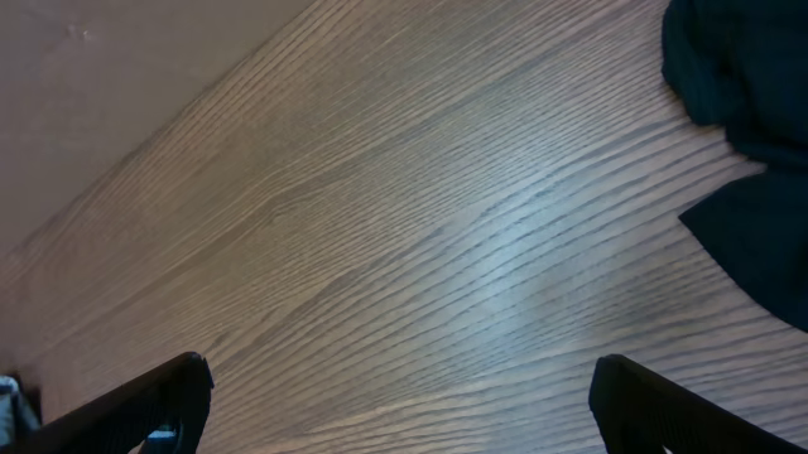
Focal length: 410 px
* **gripper tip distance to the cloth near column 734, row 39 (millimeters):** 285
